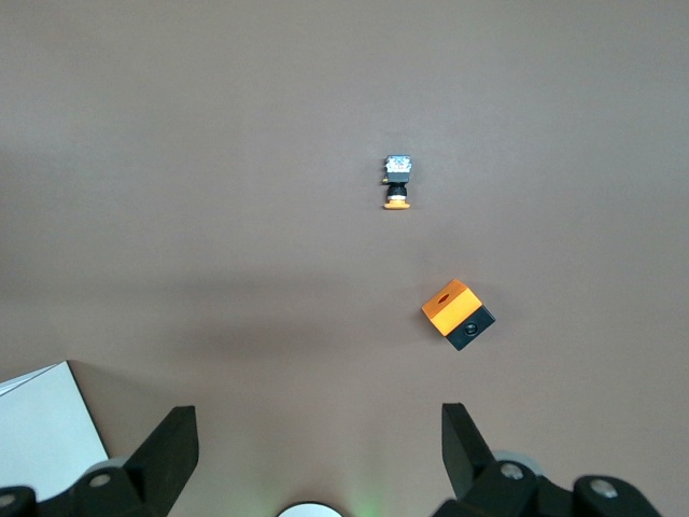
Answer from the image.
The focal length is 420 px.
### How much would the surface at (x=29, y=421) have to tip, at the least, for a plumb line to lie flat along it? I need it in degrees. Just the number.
2

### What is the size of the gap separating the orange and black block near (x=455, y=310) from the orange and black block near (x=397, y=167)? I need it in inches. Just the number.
5.1

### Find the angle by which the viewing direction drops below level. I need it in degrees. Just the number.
82

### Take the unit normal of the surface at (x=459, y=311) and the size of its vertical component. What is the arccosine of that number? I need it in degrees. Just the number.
3

